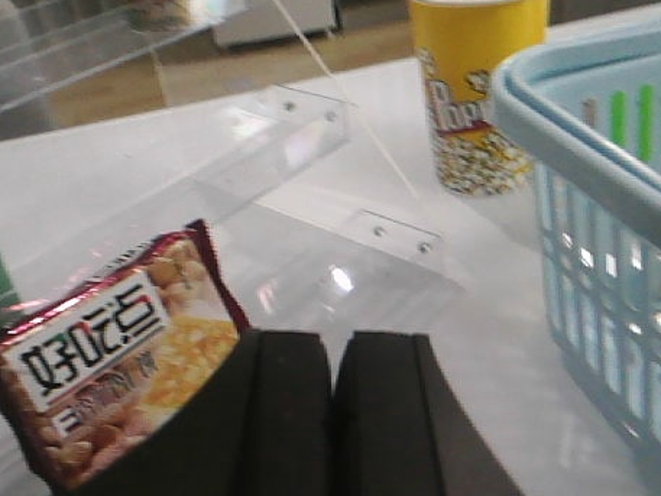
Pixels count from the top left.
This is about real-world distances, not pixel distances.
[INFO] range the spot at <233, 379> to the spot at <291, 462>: 0.019 metres
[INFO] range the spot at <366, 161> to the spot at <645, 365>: 0.419 metres
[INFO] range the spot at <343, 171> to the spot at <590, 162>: 0.431 metres
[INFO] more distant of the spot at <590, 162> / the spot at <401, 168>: the spot at <401, 168>
